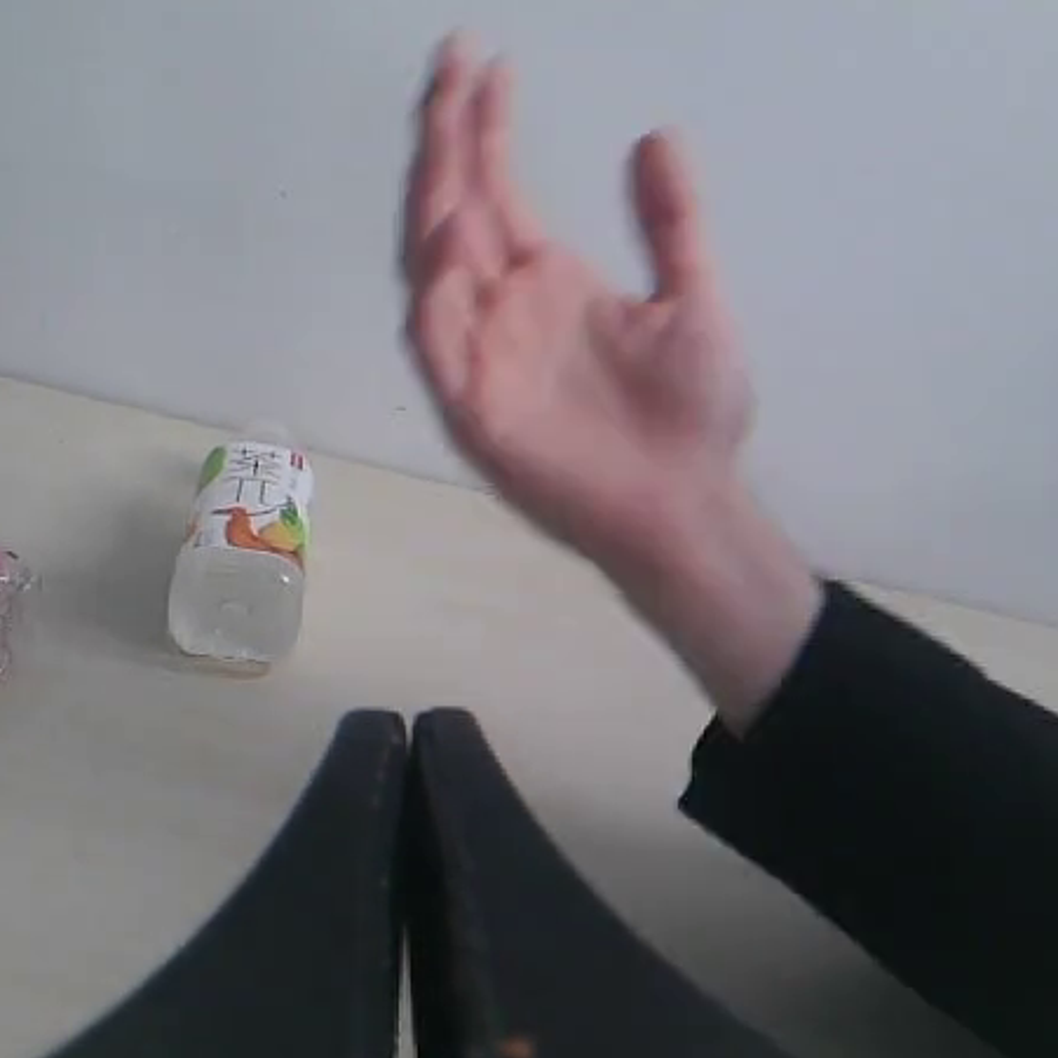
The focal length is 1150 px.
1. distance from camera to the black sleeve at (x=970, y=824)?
approximately 12.4 inches
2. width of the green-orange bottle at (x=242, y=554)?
approximately 2.3 inches
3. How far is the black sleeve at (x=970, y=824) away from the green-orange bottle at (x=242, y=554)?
approximately 12.5 inches
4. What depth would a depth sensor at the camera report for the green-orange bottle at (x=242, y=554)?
approximately 20.9 inches
